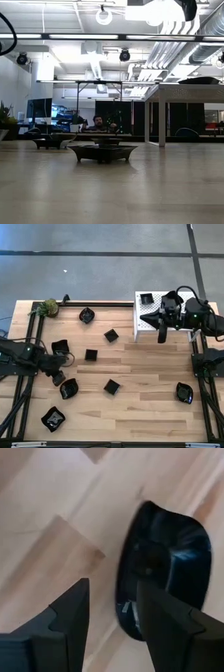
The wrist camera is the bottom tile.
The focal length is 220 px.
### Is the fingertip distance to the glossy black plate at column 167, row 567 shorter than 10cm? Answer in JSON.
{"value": true}

